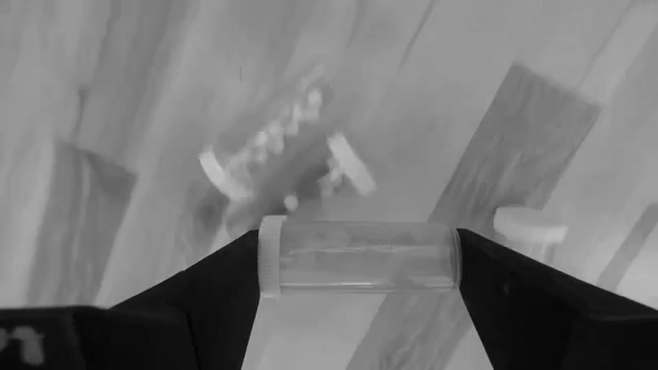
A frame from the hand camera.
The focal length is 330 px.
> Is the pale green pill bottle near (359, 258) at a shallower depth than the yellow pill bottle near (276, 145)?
yes
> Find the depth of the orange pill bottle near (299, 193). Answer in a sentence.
The orange pill bottle near (299, 193) sits 14.7 cm from the camera.
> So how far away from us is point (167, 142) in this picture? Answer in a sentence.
Point (167, 142) has a depth from the camera of 15.1 cm.
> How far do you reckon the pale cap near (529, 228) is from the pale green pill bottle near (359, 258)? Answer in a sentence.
Taking depth into account, the pale cap near (529, 228) and the pale green pill bottle near (359, 258) are 7.8 cm apart.
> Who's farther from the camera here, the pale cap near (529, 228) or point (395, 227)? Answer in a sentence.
As for the pale cap near (529, 228) and point (395, 227), the farther away is the pale cap near (529, 228).
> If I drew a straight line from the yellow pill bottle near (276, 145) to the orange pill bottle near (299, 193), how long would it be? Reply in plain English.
Straight-line distance, the yellow pill bottle near (276, 145) to the orange pill bottle near (299, 193): 2.3 cm.
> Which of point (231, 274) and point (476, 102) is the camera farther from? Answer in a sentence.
Checking point (231, 274) against point (476, 102), the farther from the camera turns out to be point (476, 102).
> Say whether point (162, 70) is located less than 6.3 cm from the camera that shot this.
no
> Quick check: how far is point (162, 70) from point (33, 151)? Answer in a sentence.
Between point (162, 70) and point (33, 151), the distance is 7.3 cm.
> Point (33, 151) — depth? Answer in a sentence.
The distance between the lens and point (33, 151) is 15.2 cm.
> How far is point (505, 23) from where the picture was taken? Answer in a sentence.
Point (505, 23) has a depth from the camera of 14.0 cm.
